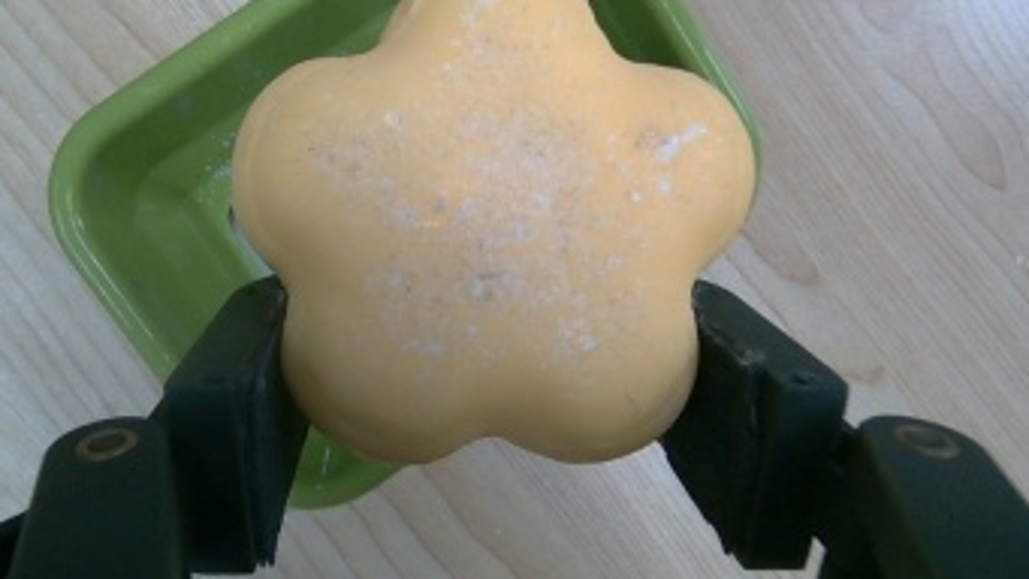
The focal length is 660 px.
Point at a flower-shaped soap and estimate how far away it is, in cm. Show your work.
Position in the image: (490, 194)
Edges: (236, 208), (746, 208)
Size in the image = 746 − 236 = 510 px
Real size ≈ 5.8 cm
Distance from the camera = focal length × real size ÷ size in the image = 660 × 5.8 ÷ 510 = 7.5 cm
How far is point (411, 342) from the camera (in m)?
0.070
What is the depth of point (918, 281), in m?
0.172
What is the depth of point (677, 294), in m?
0.073
